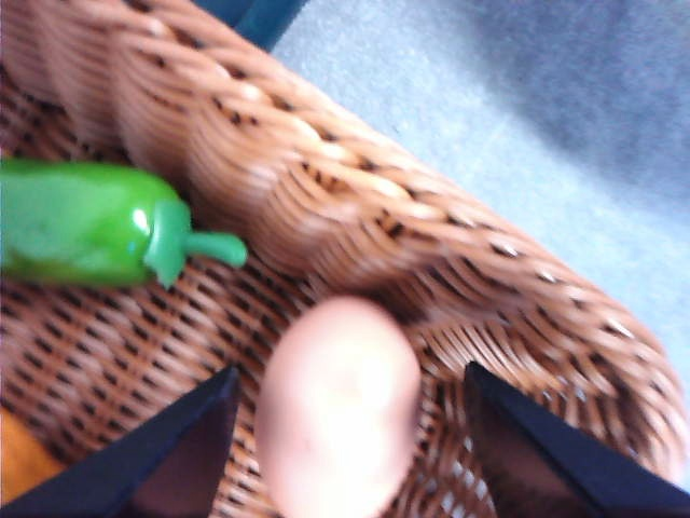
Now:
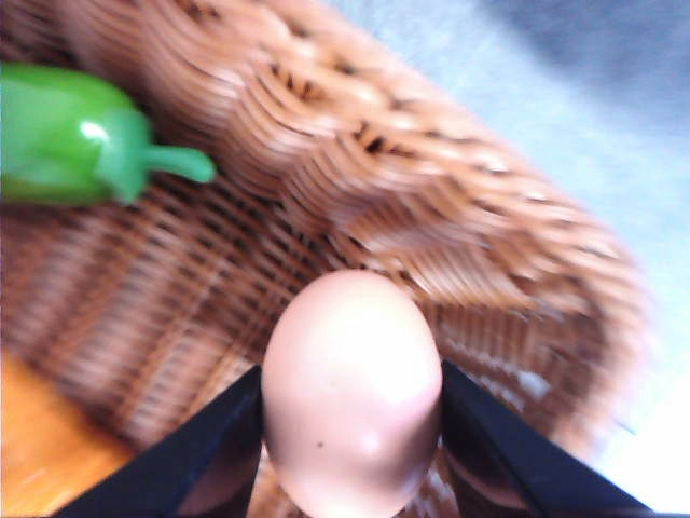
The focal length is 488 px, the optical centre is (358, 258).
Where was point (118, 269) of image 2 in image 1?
[149, 346]
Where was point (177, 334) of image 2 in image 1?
hidden
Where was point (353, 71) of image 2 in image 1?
[373, 168]
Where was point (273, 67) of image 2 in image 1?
[304, 164]
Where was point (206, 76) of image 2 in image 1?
[243, 171]
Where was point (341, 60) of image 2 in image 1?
[363, 160]
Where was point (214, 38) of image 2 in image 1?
[252, 141]
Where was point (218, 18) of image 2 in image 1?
[256, 125]
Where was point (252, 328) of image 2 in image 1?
hidden
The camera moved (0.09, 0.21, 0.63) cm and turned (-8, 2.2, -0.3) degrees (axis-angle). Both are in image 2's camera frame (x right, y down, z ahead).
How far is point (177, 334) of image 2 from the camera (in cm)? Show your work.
Match in image 1: hidden, so can't triangulate
Estimated depth ≈ 15.3 cm
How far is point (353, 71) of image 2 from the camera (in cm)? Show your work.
Match in image 1: (373, 168)
Lens distortion: small
Without the rotation = (373, 168) rotated by (8, -2.2, 0.3) degrees = (355, 95)
Shift in y = 95 - 71 = 24 px
Pixels from centre = 95 - 258 = -163 px
Depth = (focal length × move down - pixels from centre × move ahead) / shift = (488 × 0.21 - (-163) × 0.63) / 24 = (102.48 - (-102.69)) / 24 = 205.17 / 24 = 8.5 cm
